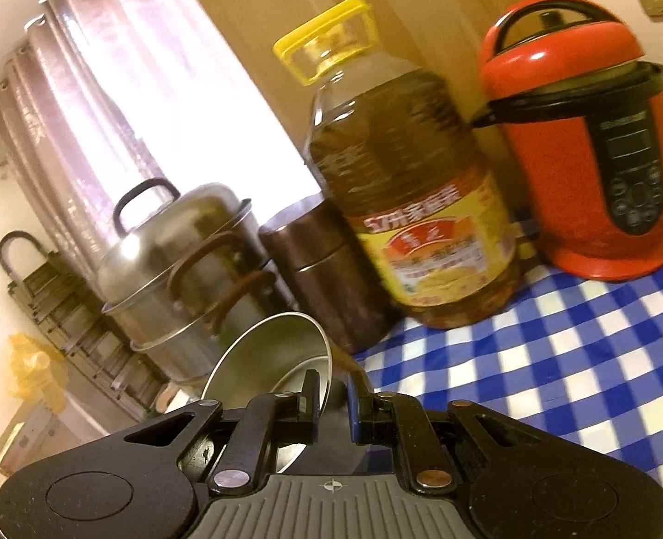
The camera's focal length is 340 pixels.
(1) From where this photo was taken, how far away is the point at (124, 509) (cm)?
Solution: 4.0 centimeters
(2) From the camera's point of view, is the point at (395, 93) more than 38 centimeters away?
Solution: nope
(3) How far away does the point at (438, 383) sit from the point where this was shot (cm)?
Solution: 32.6 centimeters
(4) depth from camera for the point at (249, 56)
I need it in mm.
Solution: 420 millimeters
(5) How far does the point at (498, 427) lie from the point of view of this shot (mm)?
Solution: 72 millimeters
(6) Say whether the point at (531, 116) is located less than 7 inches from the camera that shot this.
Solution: nope
